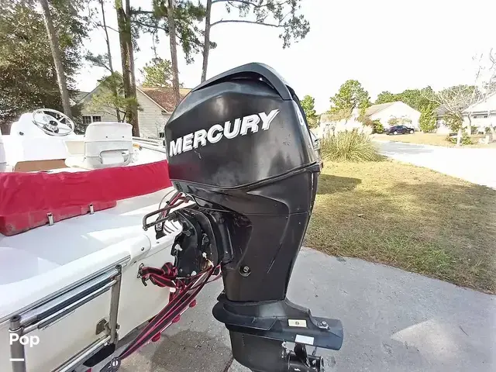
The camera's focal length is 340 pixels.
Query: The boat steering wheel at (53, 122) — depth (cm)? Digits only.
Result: 261.1
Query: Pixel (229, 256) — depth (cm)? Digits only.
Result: 130.2
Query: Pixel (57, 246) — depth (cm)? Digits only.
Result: 148.3
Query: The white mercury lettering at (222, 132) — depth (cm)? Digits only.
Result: 127.0
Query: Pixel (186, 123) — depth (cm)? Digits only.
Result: 132.1
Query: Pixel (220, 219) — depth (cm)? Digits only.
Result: 131.1
